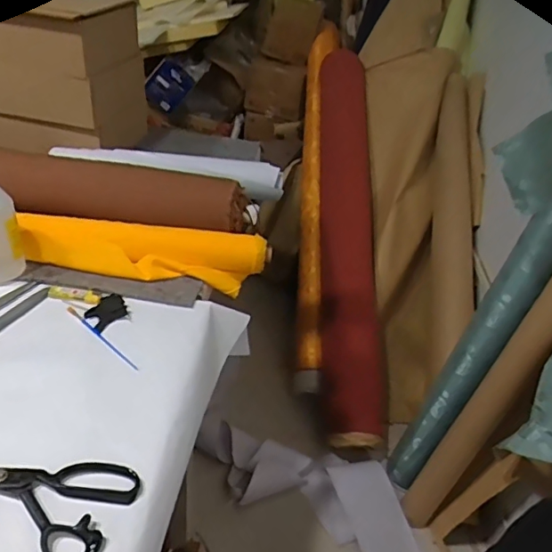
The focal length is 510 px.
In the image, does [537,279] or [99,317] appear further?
[537,279]

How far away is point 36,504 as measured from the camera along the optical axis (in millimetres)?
502

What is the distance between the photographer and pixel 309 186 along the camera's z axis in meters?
1.857

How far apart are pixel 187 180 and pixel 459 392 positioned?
30.16 inches

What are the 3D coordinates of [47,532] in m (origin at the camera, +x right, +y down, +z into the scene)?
(-0.217, 0.244, 0.484)

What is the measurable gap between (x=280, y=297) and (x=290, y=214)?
316mm

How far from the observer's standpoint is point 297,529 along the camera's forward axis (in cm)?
125.6

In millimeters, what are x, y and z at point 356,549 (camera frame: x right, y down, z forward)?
(193, 657, 1221)

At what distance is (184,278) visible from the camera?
2.749 feet

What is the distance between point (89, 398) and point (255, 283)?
1.323 m

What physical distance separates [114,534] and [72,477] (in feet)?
0.263

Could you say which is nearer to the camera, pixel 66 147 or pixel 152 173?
pixel 152 173

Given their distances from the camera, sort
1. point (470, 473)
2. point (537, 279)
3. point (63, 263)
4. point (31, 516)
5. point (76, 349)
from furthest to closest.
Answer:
point (470, 473) > point (537, 279) > point (63, 263) > point (76, 349) > point (31, 516)

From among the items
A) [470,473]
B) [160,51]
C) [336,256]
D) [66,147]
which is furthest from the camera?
[160,51]

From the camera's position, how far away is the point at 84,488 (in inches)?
20.71

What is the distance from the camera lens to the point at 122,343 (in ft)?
2.316

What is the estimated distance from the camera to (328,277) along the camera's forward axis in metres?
1.696

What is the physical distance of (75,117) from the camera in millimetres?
1054

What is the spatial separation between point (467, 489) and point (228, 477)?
588mm

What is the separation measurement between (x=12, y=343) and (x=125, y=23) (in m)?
0.817

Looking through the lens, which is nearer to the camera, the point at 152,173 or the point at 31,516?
the point at 31,516

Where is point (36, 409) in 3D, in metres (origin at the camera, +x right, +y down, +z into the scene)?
(-0.285, 0.159, 0.604)

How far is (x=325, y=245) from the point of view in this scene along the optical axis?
5.681ft
